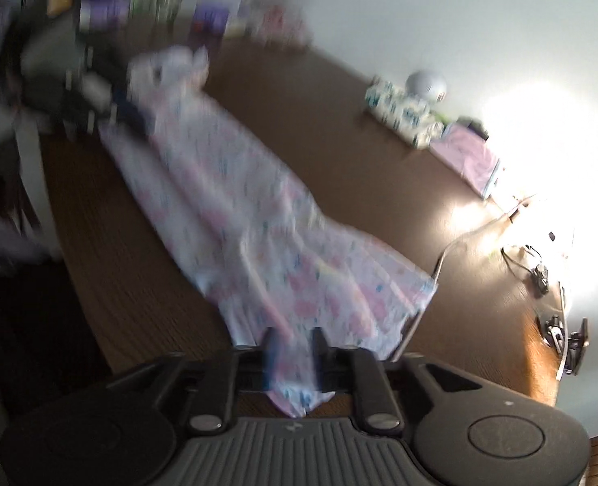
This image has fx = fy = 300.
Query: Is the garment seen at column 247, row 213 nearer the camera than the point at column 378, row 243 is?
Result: yes
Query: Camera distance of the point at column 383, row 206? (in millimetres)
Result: 382 mm
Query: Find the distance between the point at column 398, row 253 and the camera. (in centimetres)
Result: 33.7 cm
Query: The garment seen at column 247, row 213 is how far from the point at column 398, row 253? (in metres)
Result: 0.175 m
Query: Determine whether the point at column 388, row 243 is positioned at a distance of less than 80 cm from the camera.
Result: yes
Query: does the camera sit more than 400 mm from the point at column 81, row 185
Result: no
